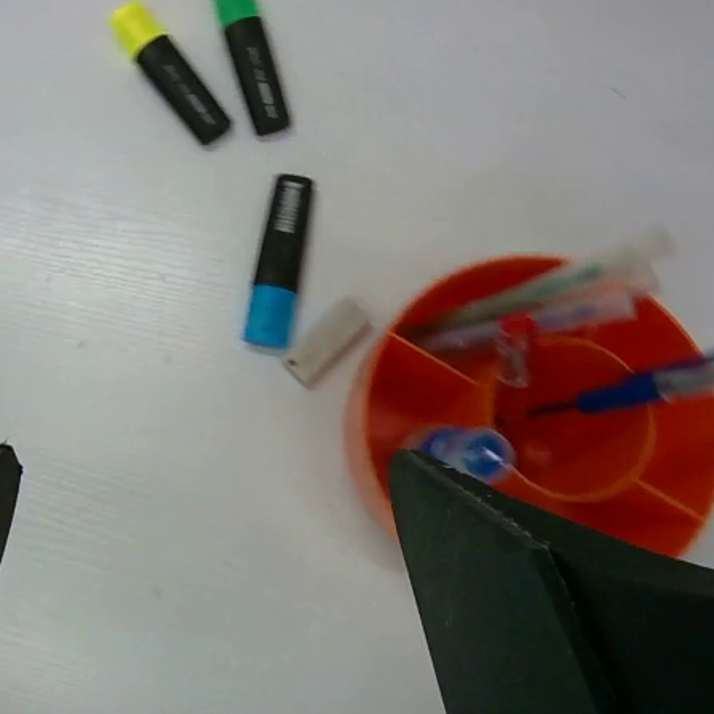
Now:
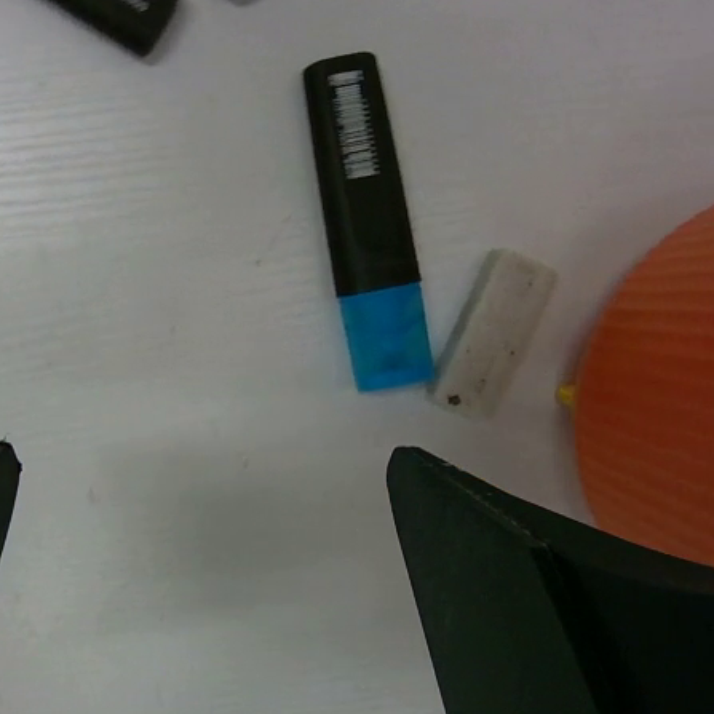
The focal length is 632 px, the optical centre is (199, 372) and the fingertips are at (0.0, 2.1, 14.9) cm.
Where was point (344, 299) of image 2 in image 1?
[255, 287]
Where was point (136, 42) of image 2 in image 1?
[200, 136]
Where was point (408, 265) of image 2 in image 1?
[290, 282]
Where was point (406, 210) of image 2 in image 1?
[300, 256]
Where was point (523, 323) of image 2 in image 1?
[344, 337]
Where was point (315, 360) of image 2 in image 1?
[229, 320]
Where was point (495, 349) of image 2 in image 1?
[324, 344]
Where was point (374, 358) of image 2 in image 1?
[259, 323]
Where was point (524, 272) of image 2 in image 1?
[355, 310]
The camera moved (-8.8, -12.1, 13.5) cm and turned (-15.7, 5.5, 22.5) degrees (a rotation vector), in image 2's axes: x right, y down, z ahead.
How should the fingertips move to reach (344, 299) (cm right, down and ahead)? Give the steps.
In image 1: (255, 287)
Lens distortion: small
With the camera's turn undone = (255, 287) rotated by (15.7, -5.5, -22.5) degrees = (122, 99)
Disparity in x = 122 - 344 = -222 px
Pixels from centre = 122 - 199 = -77 px
Depth = (focal length * move right - pixels from centre * move ahead) / disparity = (632 * (-8.8) - (-77) * 13.5) / (-222) = (-5561.6 - (-1039.5)) / (-222) = -4522.1 / (-222) = 20.4 cm
Right of the camera = (x - centre x) * depth / focal length = (344 - 199) * 20.4 / 632 = 4.7 cm
Down from the camera = (y - centre y) * depth / focal length = (299 - 372) * 20.4 / 632 = -2.4 cm
From the fingertips = (right, down, depth) - fingertips = (4.7, -2.4, 20.4) - (0.0, 2.1, 14.9) = (4.7, -4.5, 5.5) cm
Would closing now pinch that exact spot? no
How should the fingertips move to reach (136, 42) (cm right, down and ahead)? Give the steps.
In image 1: (200, 136)
Lens distortion: small
With the camera's turn undone = (200, 136) rotated by (15.7, -5.5, -22.5) degrees = (-8, -55)
Disparity in x = -8 - 136 = -144 px
Pixels from centre = -8 - 199 = -207 px
Depth = (focal length * move right - pixels from centre * move ahead) / disparity = (632 * (-8.8) - (-207) * 13.5) / (-144) = (-5561.6 - (-2794.5)) / (-144) = -2767.1 / (-144) = 19.2 cm
Right of the camera = (x - centre x) * depth / focal length = (136 - 199) * 19.2 / 632 = -1.9 cm
Down from the camera = (y - centre y) * depth / focal length = (42 - 372) * 19.2 / 632 = -10.0 cm
From the fingertips = (right, down, depth) - fingertips = (-1.9, -10.0, 19.2) - (0.0, 2.1, 14.9) = (-1.9, -12.1, 4.3) cm
Would closing now pinch that exact spot? no
